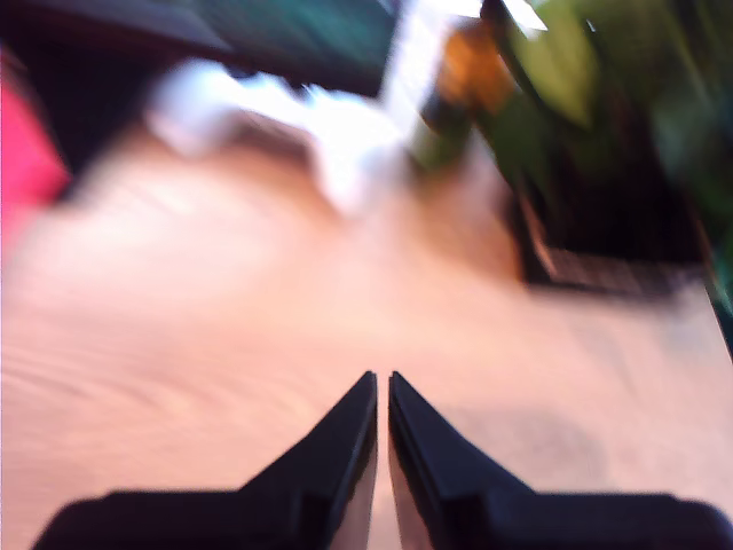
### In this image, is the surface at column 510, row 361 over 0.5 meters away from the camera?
no

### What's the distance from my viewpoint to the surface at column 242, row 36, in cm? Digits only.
26.4

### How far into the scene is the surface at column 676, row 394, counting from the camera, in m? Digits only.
0.333

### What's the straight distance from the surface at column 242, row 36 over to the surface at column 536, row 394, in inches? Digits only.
10.3

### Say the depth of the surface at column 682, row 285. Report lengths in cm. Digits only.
34.7

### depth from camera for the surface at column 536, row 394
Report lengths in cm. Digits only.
31.9

